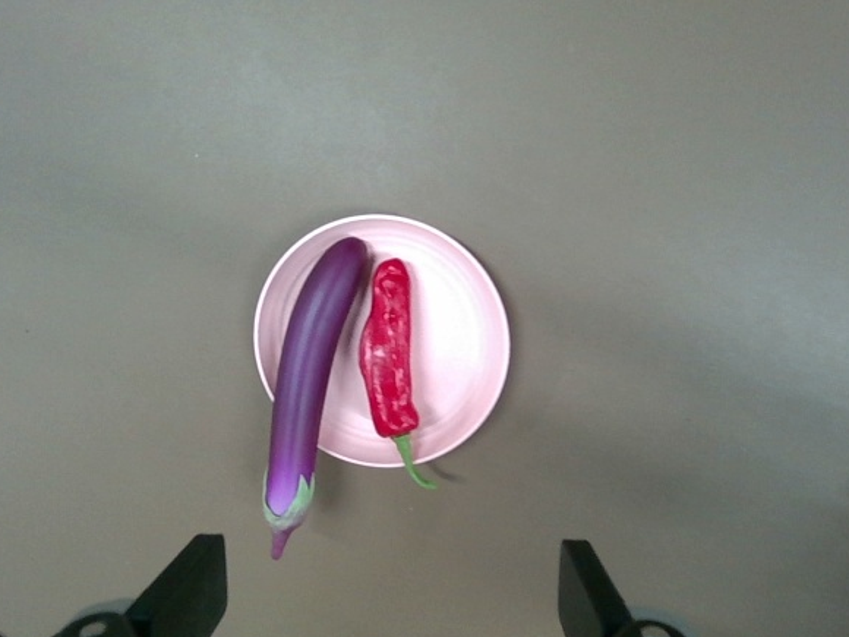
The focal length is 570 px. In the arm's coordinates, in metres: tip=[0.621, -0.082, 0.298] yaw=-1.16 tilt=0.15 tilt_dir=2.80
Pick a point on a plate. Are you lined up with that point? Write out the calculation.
Plate: pixel (463, 353)
Going straight down, the gripper lands at: (453, 363)
Offset right in the image ≈ 0.008 m
Offset up in the image ≈ 0.008 m
Image right, in the arm's axes = (cos(yaw), sin(yaw)) = (cos(-1.16), sin(-1.16)) = (0.399, -0.917)
Image up, in the arm's axes = (-sin(yaw), cos(yaw)) = (0.917, 0.399)
Move = offset right × image right + offset up × image up = 0.008 × (0.399, -0.917) + 0.008 × (0.917, 0.399) = (0.011, -0.004) m
New position = tip + move = (0.621, -0.082) + (0.011, -0.004) = (0.632, -0.086) m
Length of the move = √(0.011² + (-0.004)²) = 0.012 m
Lined up (within 0.02 m)? 0.012 < 0.02, so yes
